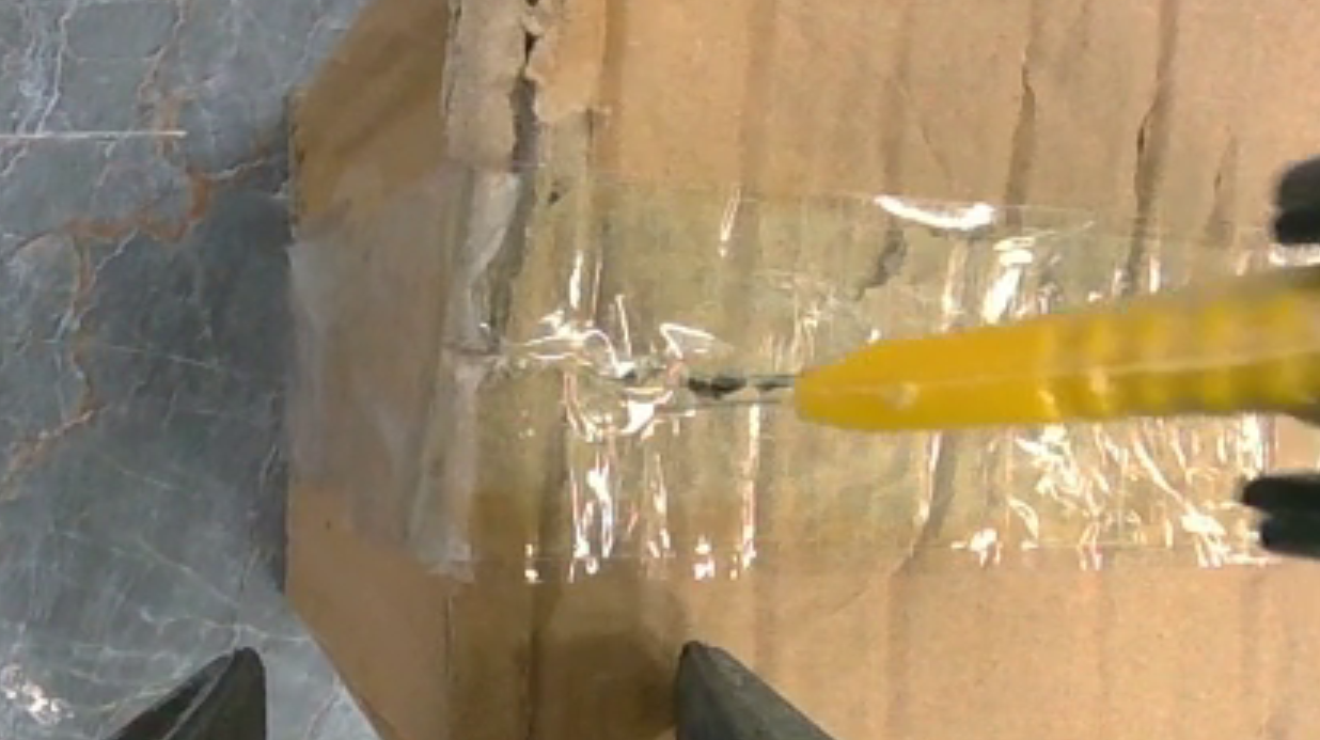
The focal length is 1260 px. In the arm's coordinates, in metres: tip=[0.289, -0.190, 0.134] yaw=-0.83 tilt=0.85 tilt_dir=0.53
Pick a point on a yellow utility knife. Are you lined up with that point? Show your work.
Yellow utility knife: pixel (1135, 350)
Going straight down, the gripper lands at: (466, 680)
Gap right in the picture ≈ 0.030 m
Gap up in the picture ≈ 0.033 m
Picture right, in the arm's axes = (cos(yaw), sin(yaw)) = (cos(-0.83), sin(-0.83)) = (0.675, -0.738)
Picture up, in the arm's axes = (-sin(yaw), cos(yaw)) = (0.738, 0.675)
Move = gap right × picture right + gap up × picture up = 0.030 × (0.675, -0.738) + 0.033 × (0.738, 0.675) = (0.045, 0.000) m
Goal = tip + move = (0.289, -0.190) + (0.045, 0.000) = (0.334, -0.190) m
Length of the move = √(0.045² + 0.000²) = 0.045 m
Lined up (within 0.02 m)? 0.045 ≥ 0.02, so no
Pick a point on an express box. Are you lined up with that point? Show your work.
Express box: pixel (975, 40)
Going straight down, the gripper lands at: (466, 680)
Gap right in the picture ≈ 0.061 m
Gap up in the picture ≈ 0.076 m
Picture right, in the arm's axes = (cos(yaw), sin(yaw)) = (cos(-0.83), sin(-0.83)) = (0.675, -0.738)
Picture up, in the arm's axes = (-sin(yaw), cos(yaw)) = (0.738, 0.675)
Move = gap right × picture right + gap up × picture up = 0.061 × (0.675, -0.738) + 0.076 × (0.738, 0.675) = (0.097, 0.006) m
Goal = tip + move = (0.289, -0.190) + (0.097, 0.006) = (0.386, -0.184) m
Length of the move = √(0.097² + 0.006²) = 0.097 m
Lined up (within 0.02 m)? 0.097 ≥ 0.02, so no
